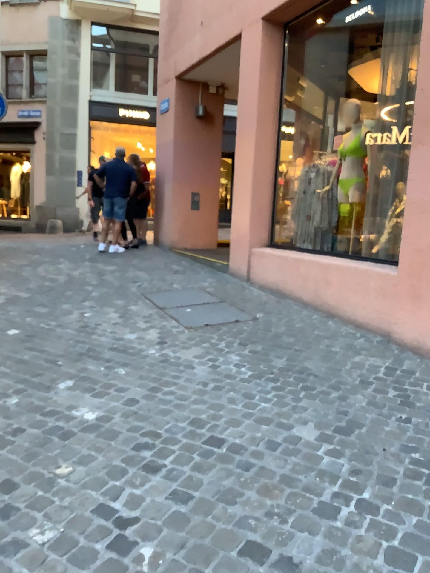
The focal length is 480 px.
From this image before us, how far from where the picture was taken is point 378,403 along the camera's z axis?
268 centimetres

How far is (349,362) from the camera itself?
330 centimetres

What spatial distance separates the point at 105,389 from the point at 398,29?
3.91 meters

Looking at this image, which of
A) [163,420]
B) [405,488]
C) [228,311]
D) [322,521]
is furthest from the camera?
[228,311]

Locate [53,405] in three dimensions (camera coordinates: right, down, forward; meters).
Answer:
(-0.88, 0.69, 2.66)

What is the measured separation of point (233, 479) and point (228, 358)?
1.45 meters

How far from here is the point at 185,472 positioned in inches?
79.6

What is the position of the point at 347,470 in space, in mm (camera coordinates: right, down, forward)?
(562, 803, 2039)

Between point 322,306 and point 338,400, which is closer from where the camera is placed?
point 338,400

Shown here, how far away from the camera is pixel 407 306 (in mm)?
3562

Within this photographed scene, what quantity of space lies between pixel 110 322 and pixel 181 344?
2.88 ft

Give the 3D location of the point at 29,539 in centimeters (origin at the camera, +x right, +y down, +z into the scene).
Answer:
(-64, 90, 167)

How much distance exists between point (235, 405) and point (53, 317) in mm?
2339

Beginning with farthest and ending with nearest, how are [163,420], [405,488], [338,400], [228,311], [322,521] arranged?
1. [228,311]
2. [338,400]
3. [163,420]
4. [405,488]
5. [322,521]

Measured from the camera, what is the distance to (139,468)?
206 centimetres

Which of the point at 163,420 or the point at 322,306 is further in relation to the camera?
the point at 322,306

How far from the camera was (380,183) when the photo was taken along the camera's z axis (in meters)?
4.68

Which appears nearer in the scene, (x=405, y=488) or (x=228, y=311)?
(x=405, y=488)

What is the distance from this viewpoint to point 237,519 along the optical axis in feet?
5.72

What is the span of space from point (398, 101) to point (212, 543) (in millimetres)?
4013

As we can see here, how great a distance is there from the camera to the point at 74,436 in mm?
2322

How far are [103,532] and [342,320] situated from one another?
3.09m

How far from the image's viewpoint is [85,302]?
16.1ft
